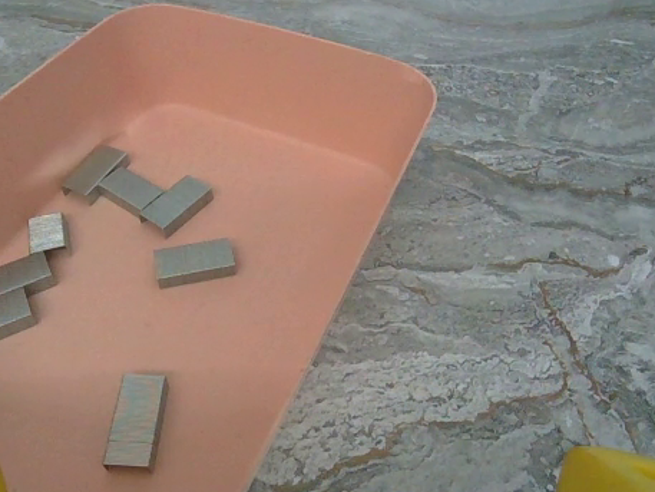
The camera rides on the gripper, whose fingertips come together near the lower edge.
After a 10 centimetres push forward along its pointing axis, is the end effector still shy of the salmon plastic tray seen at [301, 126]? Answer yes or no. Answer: Yes.
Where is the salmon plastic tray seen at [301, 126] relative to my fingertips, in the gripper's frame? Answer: Right 1.0 centimetres, up 2.5 centimetres, forward 16.6 centimetres.
